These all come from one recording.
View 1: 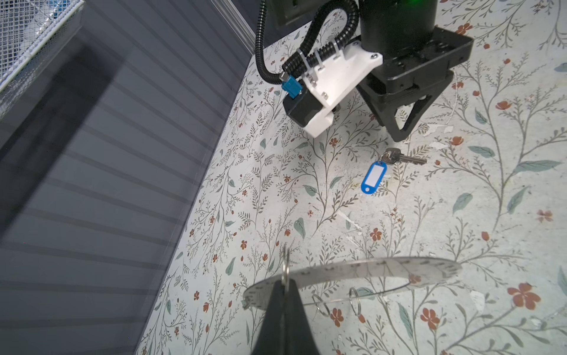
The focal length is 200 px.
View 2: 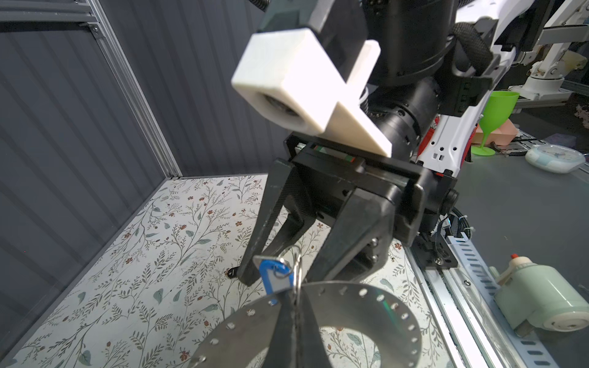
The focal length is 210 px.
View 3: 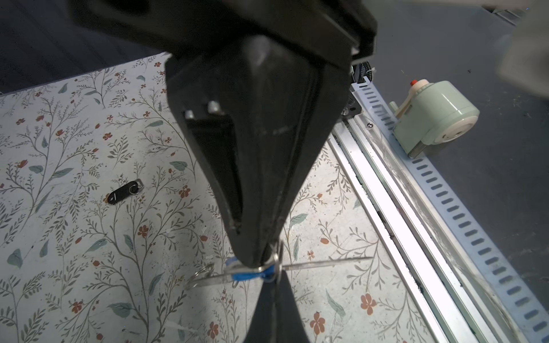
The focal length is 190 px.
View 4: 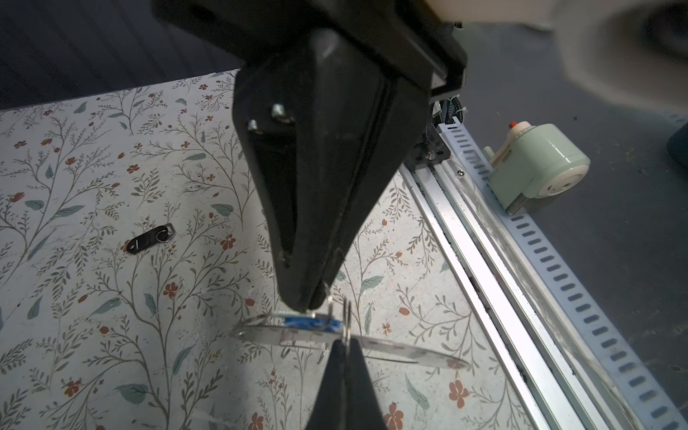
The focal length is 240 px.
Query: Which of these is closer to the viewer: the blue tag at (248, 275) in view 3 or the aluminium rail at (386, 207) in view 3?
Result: blue tag
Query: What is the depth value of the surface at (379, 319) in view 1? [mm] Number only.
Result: 216
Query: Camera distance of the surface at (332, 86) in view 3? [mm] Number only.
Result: 62
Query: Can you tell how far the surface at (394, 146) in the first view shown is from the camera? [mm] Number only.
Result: 284
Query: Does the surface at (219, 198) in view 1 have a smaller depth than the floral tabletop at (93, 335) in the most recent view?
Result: No
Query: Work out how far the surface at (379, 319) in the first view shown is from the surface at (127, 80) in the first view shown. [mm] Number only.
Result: 649
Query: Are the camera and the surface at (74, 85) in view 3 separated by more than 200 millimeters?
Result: Yes
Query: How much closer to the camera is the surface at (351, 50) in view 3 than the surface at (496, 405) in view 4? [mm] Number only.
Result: 153
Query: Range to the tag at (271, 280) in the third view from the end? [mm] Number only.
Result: 109
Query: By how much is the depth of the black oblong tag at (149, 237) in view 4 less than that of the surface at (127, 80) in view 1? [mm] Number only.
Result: 169
